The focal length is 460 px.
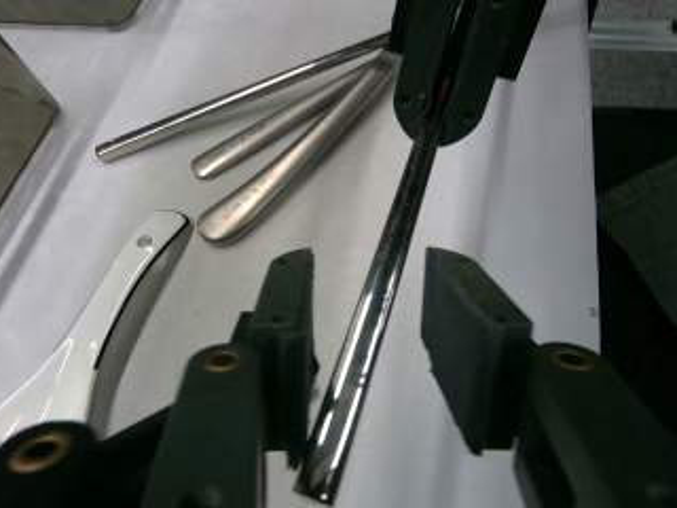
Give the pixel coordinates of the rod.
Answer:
[381,295]

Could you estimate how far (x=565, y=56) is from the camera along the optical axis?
21.4 centimetres

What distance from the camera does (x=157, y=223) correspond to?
187 millimetres

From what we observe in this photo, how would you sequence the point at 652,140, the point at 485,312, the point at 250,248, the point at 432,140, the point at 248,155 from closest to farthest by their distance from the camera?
the point at 485,312 → the point at 432,140 → the point at 250,248 → the point at 248,155 → the point at 652,140

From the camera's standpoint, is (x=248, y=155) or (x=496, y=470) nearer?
(x=496, y=470)

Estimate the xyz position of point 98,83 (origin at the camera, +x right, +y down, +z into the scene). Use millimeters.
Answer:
(-125, -89, 236)

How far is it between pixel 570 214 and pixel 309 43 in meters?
0.150

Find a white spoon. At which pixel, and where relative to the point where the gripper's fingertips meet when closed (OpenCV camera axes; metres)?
(111, 318), offset (-0.090, 0.016, 0.051)

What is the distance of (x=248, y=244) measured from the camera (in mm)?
185

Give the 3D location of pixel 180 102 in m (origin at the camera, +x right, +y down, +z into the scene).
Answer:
(-0.078, -0.075, 0.224)

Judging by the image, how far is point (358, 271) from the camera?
176 mm

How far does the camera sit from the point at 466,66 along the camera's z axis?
106 mm

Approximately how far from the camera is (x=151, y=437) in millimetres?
68

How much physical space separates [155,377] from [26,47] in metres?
0.214

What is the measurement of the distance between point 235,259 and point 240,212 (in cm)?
2.0

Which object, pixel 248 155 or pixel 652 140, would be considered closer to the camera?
pixel 248 155

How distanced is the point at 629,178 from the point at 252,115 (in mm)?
201

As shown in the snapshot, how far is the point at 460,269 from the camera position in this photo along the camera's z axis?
0.091m

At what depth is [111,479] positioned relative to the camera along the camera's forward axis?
0.062 m
